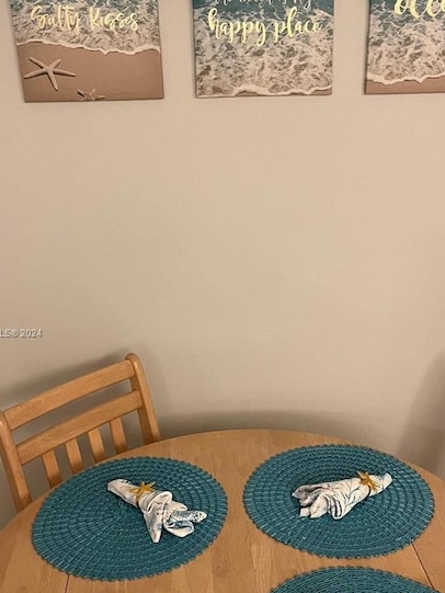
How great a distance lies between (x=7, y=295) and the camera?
190 cm

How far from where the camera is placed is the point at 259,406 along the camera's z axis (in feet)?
6.57

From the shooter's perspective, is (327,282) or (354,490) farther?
(327,282)

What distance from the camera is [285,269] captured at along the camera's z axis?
188 cm

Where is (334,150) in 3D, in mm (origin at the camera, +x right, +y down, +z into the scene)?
(291, -375, 1782)

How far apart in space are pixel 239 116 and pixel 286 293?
0.49 metres

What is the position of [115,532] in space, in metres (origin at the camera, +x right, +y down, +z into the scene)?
(-0.22, 0.48, 1.38)

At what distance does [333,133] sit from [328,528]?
980 mm

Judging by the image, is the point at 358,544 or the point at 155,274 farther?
the point at 155,274

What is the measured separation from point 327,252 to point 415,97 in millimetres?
453

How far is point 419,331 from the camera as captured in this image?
76.9 inches

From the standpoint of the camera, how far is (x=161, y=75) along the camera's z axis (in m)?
1.71

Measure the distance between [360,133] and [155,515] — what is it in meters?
1.07

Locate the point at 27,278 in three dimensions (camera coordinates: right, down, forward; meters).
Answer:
(-0.53, -0.05, 1.88)

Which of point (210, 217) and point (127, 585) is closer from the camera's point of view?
point (127, 585)

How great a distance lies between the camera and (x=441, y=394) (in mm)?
2017

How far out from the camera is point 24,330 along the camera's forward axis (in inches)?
76.0

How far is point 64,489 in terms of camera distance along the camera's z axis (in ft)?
5.00

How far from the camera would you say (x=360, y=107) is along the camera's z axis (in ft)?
5.74

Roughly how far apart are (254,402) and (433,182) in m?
0.79

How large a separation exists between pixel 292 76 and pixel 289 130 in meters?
0.13
